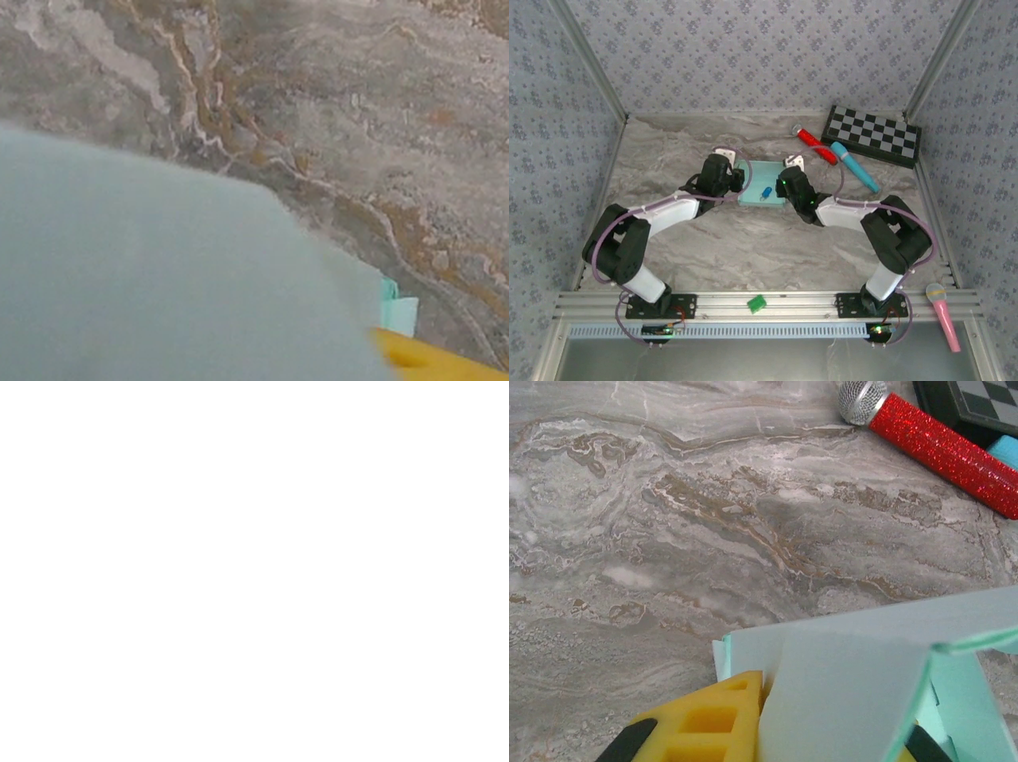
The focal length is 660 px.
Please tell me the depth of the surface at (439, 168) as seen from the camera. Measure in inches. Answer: 8.0
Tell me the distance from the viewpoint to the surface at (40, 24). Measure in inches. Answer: 10.7
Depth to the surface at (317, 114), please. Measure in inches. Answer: 8.8
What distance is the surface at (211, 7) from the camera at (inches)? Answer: 10.1
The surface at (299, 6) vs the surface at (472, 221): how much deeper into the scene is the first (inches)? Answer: 2.1
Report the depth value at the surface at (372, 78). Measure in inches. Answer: 8.8
